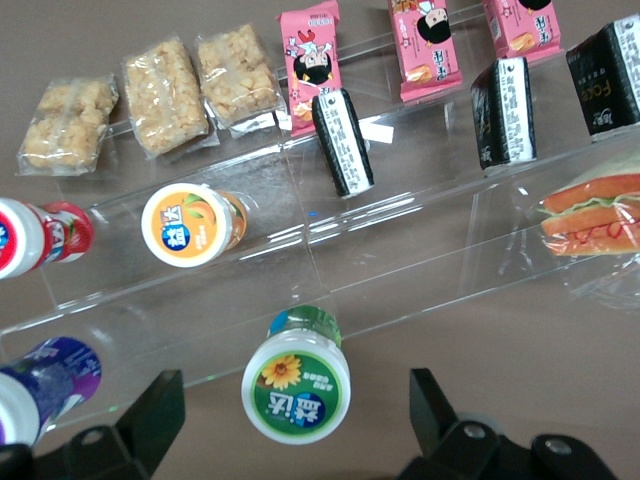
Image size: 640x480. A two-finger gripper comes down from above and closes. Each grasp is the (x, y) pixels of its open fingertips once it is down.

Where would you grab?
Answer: [[232, 360], [364, 378]]

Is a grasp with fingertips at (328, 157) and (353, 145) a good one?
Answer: No

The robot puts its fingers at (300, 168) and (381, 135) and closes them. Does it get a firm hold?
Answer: Yes

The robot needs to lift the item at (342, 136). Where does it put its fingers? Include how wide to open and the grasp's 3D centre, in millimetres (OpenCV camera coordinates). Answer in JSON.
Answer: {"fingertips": [[309, 160], [372, 139]], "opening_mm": 52, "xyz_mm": [13, -70, 299]}

